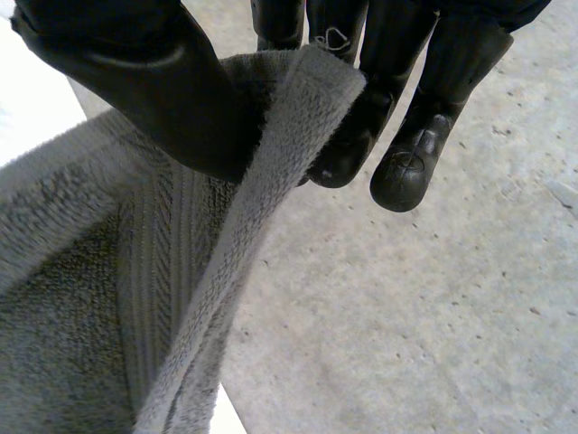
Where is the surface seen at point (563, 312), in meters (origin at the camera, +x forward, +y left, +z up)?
(0.454, -0.357, -0.127)

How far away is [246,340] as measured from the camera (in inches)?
22.44

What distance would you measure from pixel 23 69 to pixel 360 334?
75.4 cm

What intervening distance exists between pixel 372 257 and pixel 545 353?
0.248 metres

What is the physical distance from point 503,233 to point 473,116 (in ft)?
0.580

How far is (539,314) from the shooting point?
0.461m

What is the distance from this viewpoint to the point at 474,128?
0.520 meters

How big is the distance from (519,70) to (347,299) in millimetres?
420

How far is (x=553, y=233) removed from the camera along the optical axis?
47.1 cm

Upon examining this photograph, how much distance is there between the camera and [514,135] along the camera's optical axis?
1.649 feet

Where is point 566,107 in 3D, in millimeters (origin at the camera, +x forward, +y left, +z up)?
(489, -390, 148)

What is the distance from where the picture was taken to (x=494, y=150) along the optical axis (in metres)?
0.507

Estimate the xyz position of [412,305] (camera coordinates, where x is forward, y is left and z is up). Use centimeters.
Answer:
(50.7, -18.1, -13.0)

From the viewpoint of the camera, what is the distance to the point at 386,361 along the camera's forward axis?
0.505m

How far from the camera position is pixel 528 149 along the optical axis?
49.4 cm

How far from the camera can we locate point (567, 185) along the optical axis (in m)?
0.474

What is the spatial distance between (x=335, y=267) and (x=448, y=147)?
9.64 inches

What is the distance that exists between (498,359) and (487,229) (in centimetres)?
17.3
